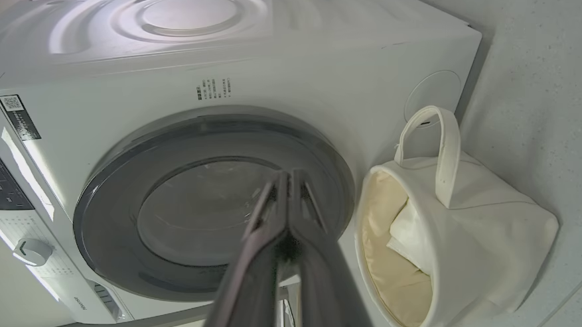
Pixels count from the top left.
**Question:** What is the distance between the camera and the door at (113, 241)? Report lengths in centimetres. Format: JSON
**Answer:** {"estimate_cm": 54.1}

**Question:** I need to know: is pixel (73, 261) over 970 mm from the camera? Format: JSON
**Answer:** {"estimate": false}

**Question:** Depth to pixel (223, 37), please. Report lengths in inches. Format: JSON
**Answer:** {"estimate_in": 19.2}

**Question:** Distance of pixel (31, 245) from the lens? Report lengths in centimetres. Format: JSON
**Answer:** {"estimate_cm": 52.0}

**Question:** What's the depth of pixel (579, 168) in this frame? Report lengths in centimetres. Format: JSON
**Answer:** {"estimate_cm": 36.9}

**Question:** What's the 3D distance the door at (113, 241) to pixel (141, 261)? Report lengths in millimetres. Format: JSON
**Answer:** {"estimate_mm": 81}

